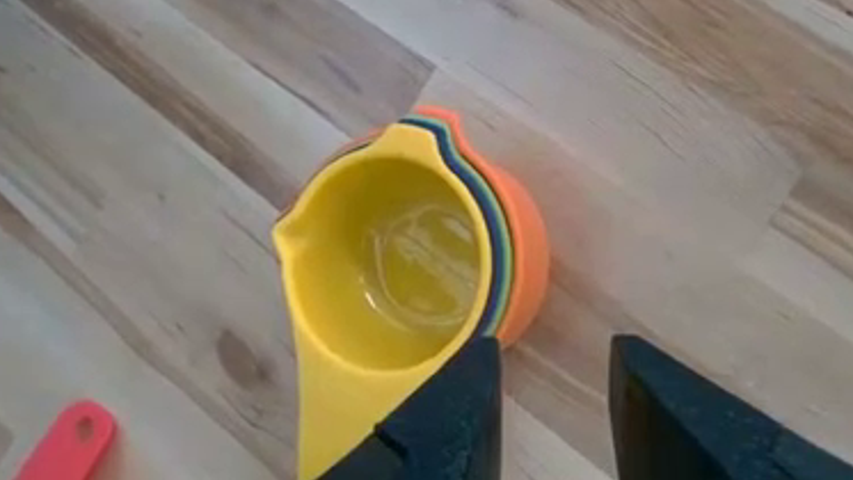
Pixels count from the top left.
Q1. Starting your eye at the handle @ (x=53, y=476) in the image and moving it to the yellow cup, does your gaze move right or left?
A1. right

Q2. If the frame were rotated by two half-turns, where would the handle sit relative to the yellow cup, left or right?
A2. left

